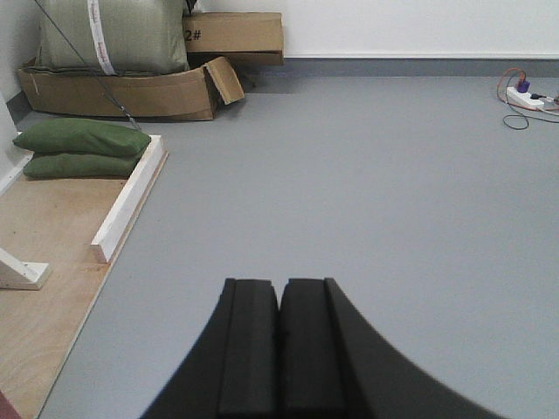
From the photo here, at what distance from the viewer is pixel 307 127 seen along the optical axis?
6.737 ft

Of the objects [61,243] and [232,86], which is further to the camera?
[232,86]

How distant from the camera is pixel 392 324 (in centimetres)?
117.8

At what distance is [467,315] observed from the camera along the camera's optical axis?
1198 mm

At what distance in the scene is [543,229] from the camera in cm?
147.0

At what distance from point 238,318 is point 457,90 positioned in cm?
250.3

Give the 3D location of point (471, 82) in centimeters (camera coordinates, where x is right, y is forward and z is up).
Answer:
(106.4, 242.9, 63.2)

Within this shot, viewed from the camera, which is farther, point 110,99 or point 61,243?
point 110,99

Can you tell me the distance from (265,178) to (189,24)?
98.2 centimetres

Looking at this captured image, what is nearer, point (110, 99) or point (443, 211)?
point (443, 211)

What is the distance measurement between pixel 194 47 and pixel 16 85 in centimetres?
86.7

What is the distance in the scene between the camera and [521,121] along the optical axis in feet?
6.794

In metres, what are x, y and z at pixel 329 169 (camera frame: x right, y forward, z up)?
(0.205, 1.774, 0.107)

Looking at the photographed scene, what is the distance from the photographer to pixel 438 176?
5.656ft

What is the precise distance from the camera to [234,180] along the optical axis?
1723 millimetres

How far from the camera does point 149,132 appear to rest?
2051 millimetres

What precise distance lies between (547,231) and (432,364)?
705mm
